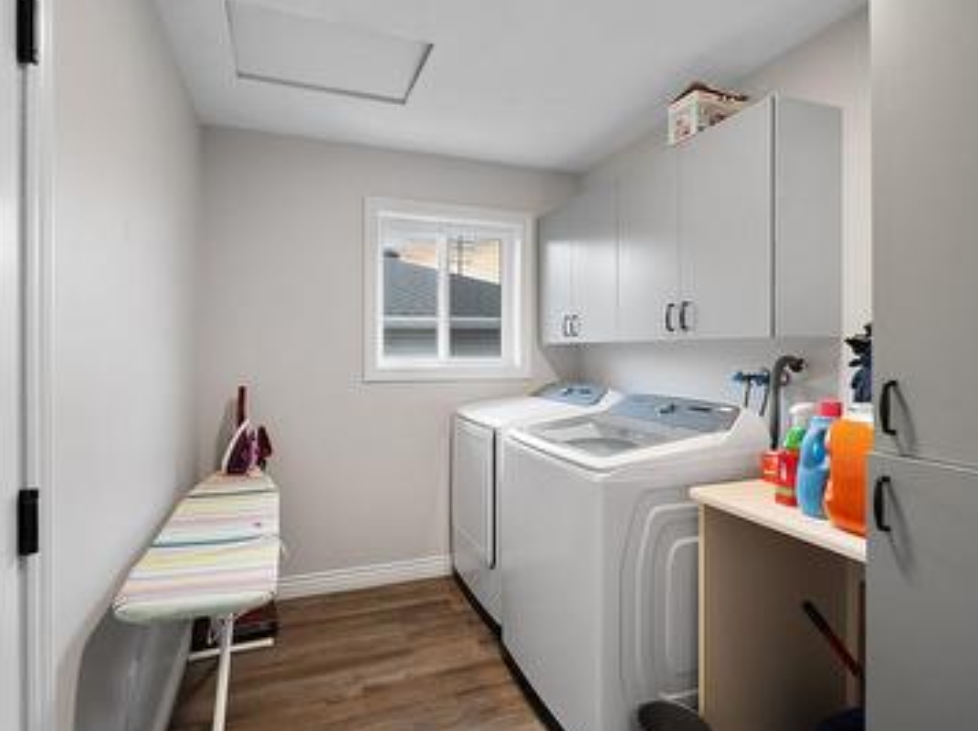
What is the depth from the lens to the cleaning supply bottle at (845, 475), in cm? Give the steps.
Edge pixels: (851, 414), (843, 531)
Physical span across the line of sight ~ 28.5 cm
Apparent span = sqrt((851 - 843)**2 + (531 - 414)**2) = 117 px
Focal length ~ 480 px
Distance = focal length * physical span / apparent span = 480 * 28.5 / 117 = 116.9 cm
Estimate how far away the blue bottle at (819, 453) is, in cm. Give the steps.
Edge pixels: (826, 401), (807, 516)
Physical span across the line of sight ~ 31.2 cm
Apparent span = sqrt((826 - 807)**2 + (516 - 401)**2) = 117 px
Distance = focal length * physical span / apparent span = 480 * 31.2 / 117 = 128.0 cm
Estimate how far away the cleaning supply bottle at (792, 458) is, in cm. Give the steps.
Edge pixels: (804, 403), (783, 503)
Physical span across the line of sight ~ 29.6 cm
Apparent span = sqrt((804 - 783)**2 + (503 - 403)**2) = 102 px
Distance = focal length * physical span / apparent span = 480 * 29.6 / 102 = 139.3 cm
